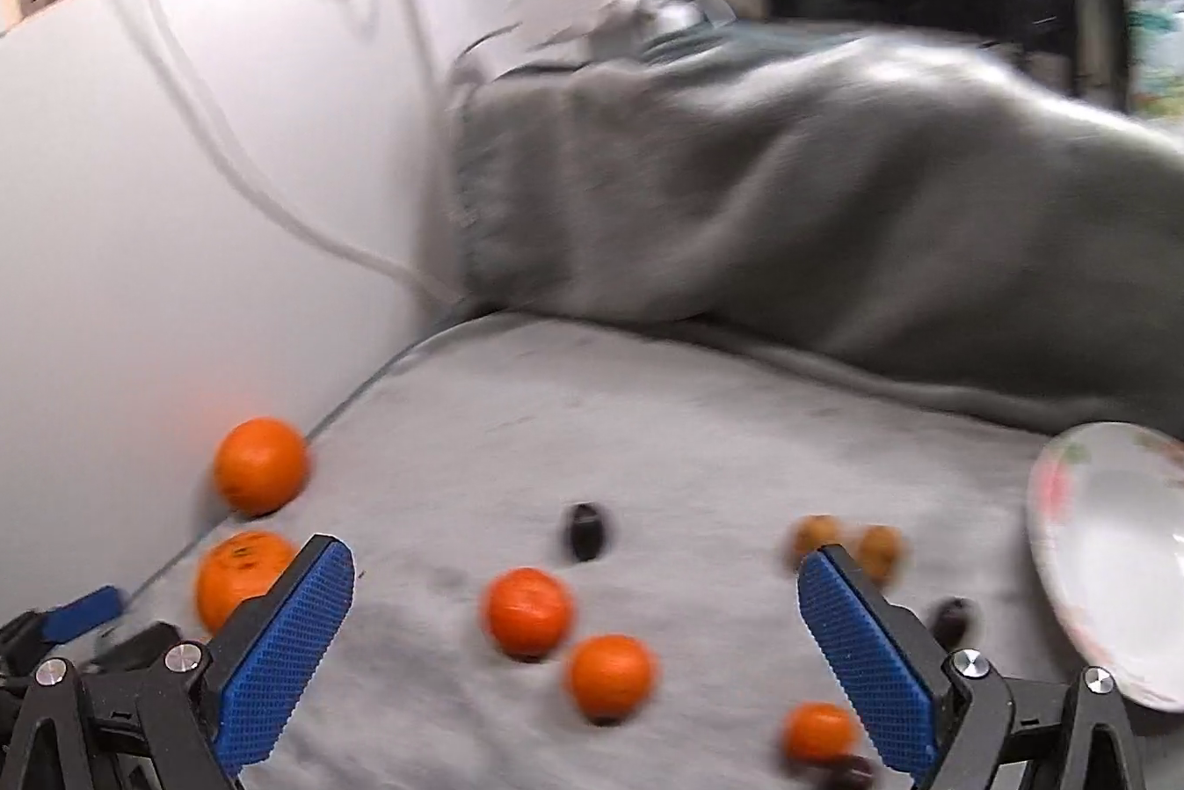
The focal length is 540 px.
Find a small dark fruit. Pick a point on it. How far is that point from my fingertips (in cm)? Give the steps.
Where the fingertips would meet: at (575, 539), depth ≈ 12.9 cm
Small dark fruit: at (584, 532), depth ≈ 26.0 cm
Ahead = object depth − fingertip depth = 26.0 − 12.9 = 13.1 cm
Right of the fingertips ≈ 0.6 cm
Down from the fingertips ≈ 3.3 cm
Total distance = √(ahead² + right² + down²) = √(13.1² + 0.6² + 3.3²) = 13.5 cm
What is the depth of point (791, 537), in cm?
24.7
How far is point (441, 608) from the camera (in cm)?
25.5
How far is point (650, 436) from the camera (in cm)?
32.1
